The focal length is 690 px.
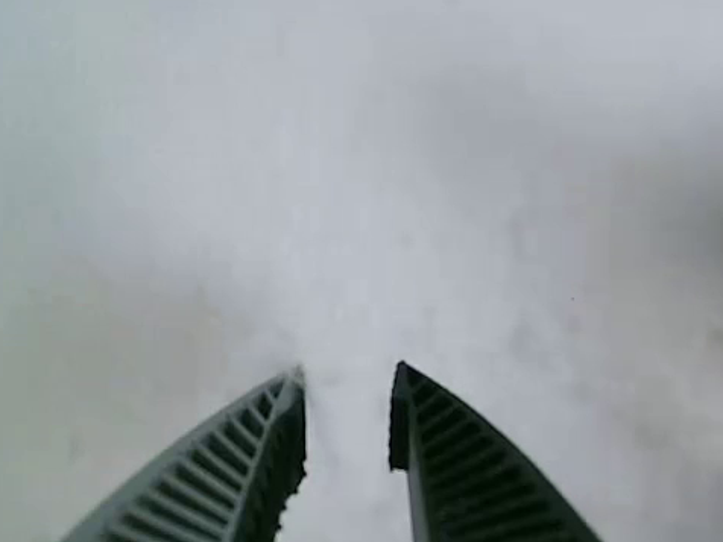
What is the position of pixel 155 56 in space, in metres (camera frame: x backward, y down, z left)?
(-0.217, -0.069, 0.066)

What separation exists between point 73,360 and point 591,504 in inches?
5.83

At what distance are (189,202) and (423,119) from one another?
0.076 meters

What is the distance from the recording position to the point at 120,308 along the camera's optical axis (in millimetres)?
200

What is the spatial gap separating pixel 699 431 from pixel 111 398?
16.2cm

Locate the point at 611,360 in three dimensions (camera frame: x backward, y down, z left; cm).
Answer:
(-19.7, 2.5, -6.9)

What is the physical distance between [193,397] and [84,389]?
3.2cm

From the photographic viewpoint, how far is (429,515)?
0.091 metres

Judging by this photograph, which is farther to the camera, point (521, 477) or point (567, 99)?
point (567, 99)

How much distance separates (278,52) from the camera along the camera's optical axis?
0.217 meters

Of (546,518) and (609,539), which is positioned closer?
(546,518)

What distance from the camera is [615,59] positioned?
217 mm

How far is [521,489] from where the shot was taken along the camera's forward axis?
3.73 inches

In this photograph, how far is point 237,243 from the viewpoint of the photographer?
0.668ft

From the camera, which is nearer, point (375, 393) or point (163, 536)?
point (163, 536)

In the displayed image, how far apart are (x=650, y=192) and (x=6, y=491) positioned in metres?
0.202

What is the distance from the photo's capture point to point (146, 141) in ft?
0.691

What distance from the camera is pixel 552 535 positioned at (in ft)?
0.284

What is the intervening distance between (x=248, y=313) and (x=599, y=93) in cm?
12.6

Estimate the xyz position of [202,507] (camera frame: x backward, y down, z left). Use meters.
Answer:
(-0.091, 0.031, 0.021)

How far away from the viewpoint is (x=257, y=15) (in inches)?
8.67
